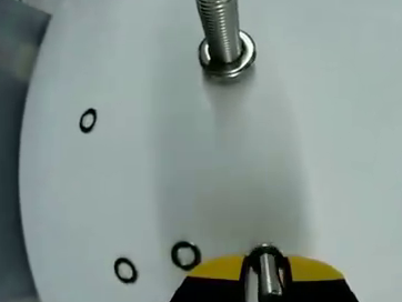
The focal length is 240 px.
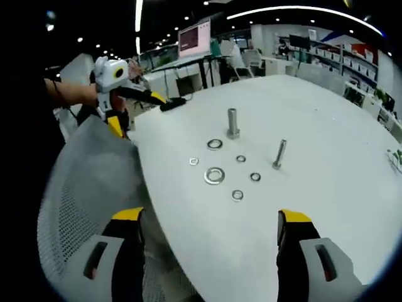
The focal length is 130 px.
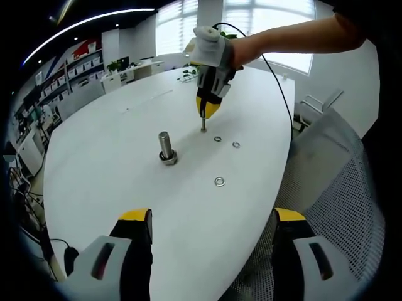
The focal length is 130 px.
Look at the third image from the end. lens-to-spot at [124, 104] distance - 16.3 centimetres.
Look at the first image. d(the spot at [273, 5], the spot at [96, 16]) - 17.5 centimetres.
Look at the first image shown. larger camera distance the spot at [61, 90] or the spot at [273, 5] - The spot at [61, 90].
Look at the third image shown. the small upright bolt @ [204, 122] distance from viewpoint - 32.7 centimetres.
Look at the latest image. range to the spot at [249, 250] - 14.6 centimetres.
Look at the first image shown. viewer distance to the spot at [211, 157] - 14.0 centimetres.
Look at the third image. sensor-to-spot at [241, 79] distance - 84.4 centimetres.
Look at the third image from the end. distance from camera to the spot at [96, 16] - 20.0 centimetres.
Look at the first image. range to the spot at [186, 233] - 13.4 centimetres.
